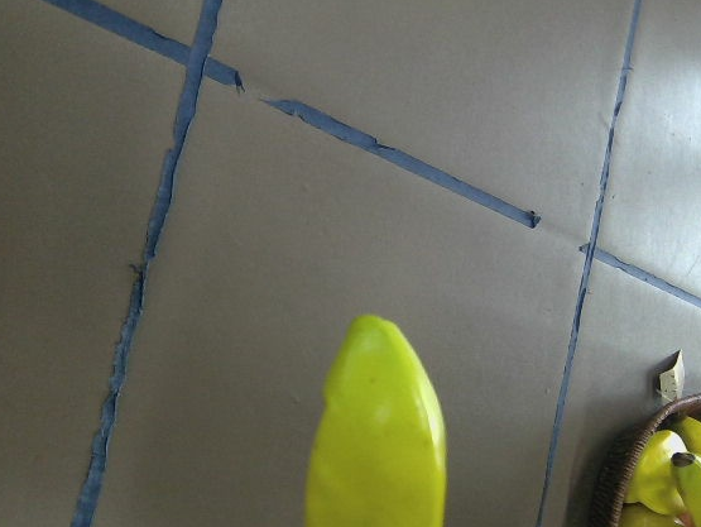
When you look at this picture and think about how far things are from the camera, which would you say is nearer, point (270, 4) or point (404, 154)?
1: point (404, 154)
2: point (270, 4)
=> 2: point (270, 4)
When you look at this picture and think about how far things are from the camera, which would you say is nearer, point (653, 111) or point (13, 348)?
1: point (653, 111)
2: point (13, 348)
=> 2: point (13, 348)
When you look at this picture and think about how far things are from the camera, which would you say is nearer, point (301, 521) or point (18, 57)?
1: point (301, 521)
2: point (18, 57)
=> 2: point (18, 57)
Find the real distance, not the image one, between point (653, 111) and point (270, 4).
1: 442 mm
2: 126 mm
3: 291 mm
4: 192 mm
=> 1: 442 mm
Camera distance of point (128, 343)?
1: 285 mm
2: 175 mm
3: 66 mm
4: 107 mm
=> 1: 285 mm
What's the straight distance from point (404, 154) over to point (18, 57)?
1: 230 mm
2: 352 mm
=> 1: 230 mm
How far is point (13, 348) to point (128, 343)?
1: 88 mm
2: 50 mm
=> 2: 50 mm
